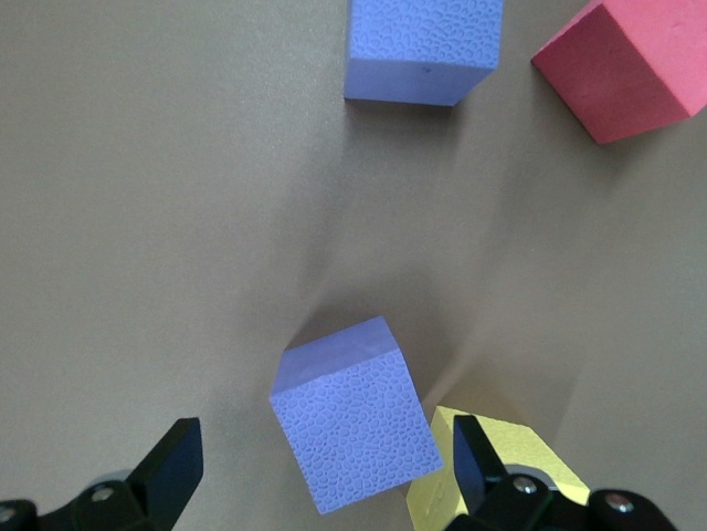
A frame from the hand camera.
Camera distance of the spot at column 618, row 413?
Approximately 25.7 centimeters.

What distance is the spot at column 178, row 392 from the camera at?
Approximately 23.8 centimeters.

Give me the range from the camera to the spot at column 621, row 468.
Approximately 26.2 centimeters.

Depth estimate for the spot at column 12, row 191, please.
Approximately 22.1 centimeters.

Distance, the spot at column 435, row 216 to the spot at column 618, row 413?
Approximately 16.6 centimeters.

